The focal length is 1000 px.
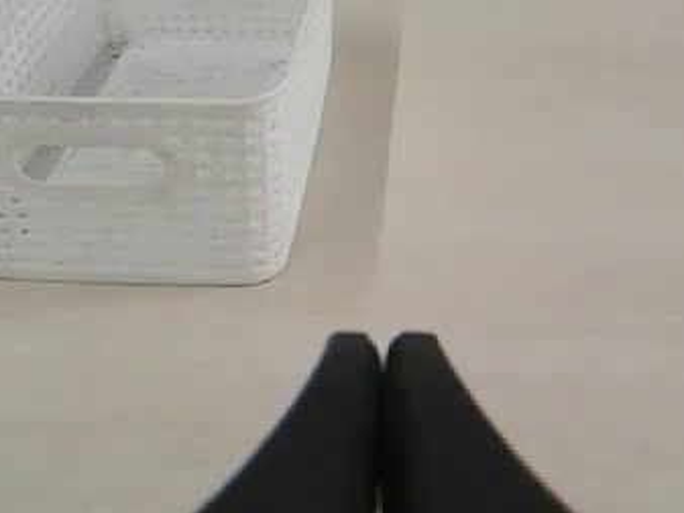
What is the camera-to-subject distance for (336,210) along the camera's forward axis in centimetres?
43.5

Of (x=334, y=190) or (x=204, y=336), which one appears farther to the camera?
(x=334, y=190)

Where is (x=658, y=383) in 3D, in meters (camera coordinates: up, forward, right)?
(-0.044, 0.355, 0.110)

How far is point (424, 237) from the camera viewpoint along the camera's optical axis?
1.377ft

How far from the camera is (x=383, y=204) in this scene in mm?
437

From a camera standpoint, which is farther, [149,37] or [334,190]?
[149,37]

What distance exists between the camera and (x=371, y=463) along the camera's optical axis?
0.303ft

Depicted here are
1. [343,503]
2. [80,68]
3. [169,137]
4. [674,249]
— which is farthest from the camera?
[80,68]

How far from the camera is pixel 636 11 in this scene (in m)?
0.565

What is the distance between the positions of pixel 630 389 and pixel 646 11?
0.956 feet

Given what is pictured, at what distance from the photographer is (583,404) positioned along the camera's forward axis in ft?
1.147

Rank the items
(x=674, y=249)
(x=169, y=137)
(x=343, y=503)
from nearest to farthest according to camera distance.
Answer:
(x=343, y=503) < (x=169, y=137) < (x=674, y=249)

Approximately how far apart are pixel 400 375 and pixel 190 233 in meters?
0.284

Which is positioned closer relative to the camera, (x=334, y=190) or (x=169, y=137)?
(x=169, y=137)

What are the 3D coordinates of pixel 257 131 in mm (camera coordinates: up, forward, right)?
(43, 342, -29)

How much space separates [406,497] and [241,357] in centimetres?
28.7

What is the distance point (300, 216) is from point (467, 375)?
0.366 feet

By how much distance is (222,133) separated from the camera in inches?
13.47

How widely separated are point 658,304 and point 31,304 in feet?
0.793

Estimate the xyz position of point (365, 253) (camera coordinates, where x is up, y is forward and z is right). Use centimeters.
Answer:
(0.1, 41.3, 1.0)

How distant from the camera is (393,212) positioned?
0.432 meters

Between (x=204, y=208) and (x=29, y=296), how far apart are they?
0.085m

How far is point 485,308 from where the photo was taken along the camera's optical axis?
1.267 feet
